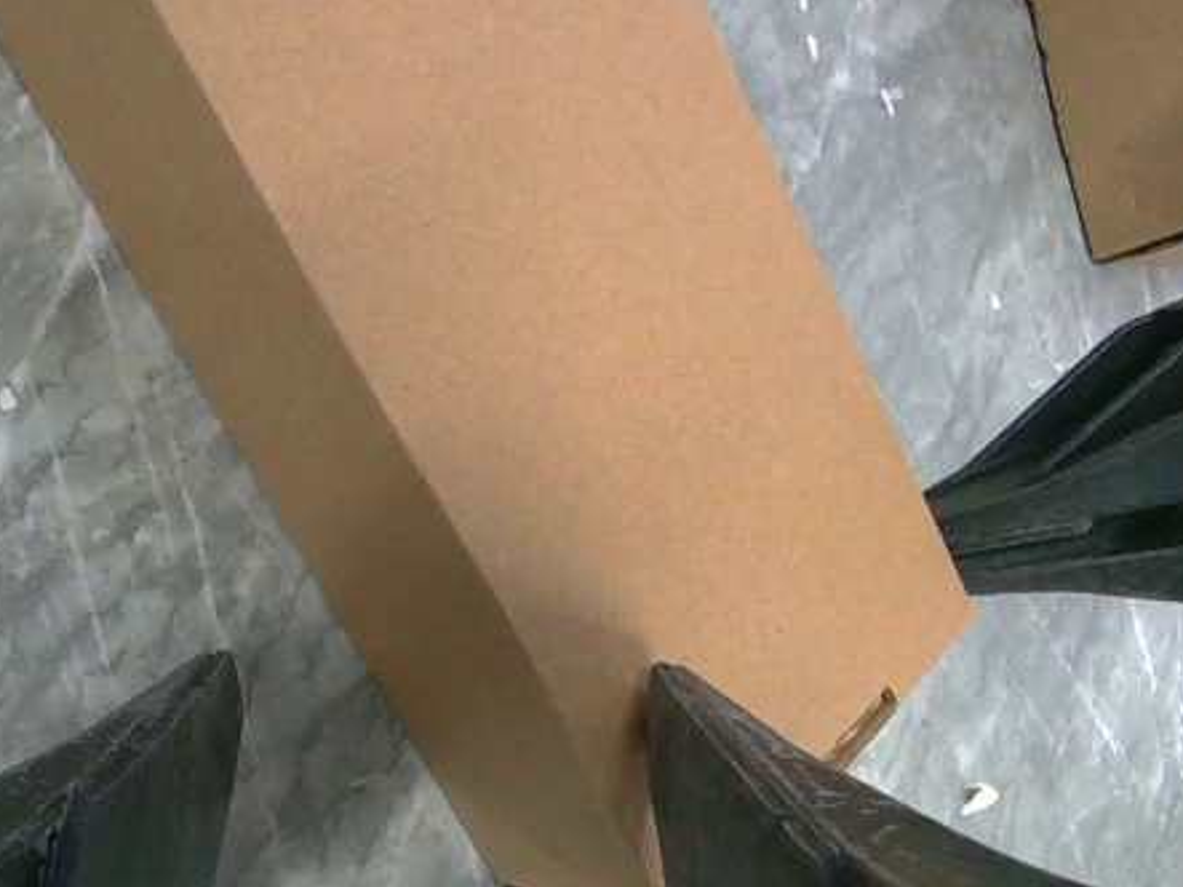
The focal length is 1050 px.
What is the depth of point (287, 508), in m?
0.174
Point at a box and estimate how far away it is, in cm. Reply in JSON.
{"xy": [431, 174], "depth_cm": 14.1}
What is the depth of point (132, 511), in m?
0.166
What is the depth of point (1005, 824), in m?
0.278
